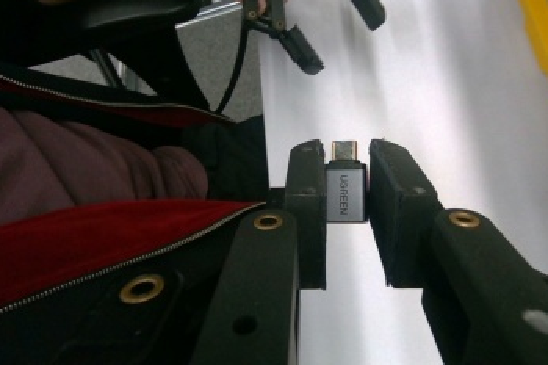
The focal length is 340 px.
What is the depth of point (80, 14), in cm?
35.5
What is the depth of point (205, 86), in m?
1.26
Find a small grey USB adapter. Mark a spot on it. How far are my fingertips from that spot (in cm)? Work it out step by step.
Where the fingertips would meet: at (348, 203), depth ≈ 11.2 cm
Small grey USB adapter: at (343, 169), depth ≈ 9.6 cm
Forward = object depth - fingertip depth = 9.6 - 11.2 = -1.6 cm
Right of the fingertips ≈ -0.3 cm
Down from the fingertips ≈ -1.0 cm
Straight-line distance = sqrt(forward^2 + right^2 + down^2) = sqrt((-1.6)^2 + (-0.3)^2 + (-1.0)^2) = 1.9 cm
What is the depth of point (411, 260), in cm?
8.4
